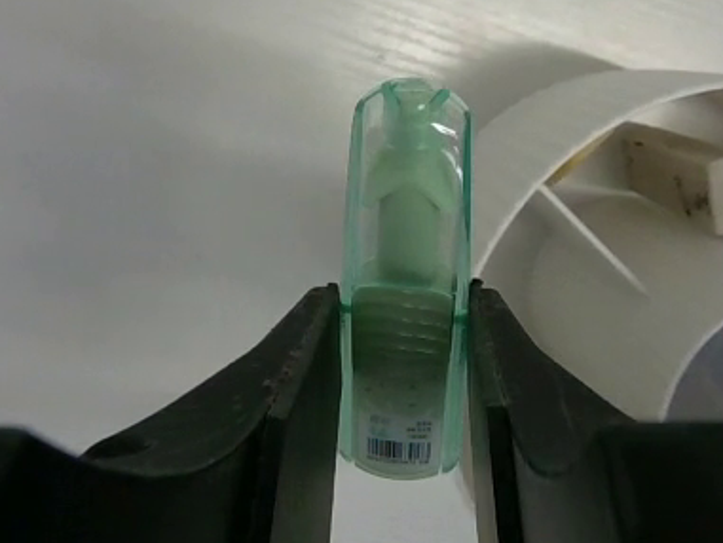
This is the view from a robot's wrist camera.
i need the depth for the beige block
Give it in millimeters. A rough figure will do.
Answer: 201
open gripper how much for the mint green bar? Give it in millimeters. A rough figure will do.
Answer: 24
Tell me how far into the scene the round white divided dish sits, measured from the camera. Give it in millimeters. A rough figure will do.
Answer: 195
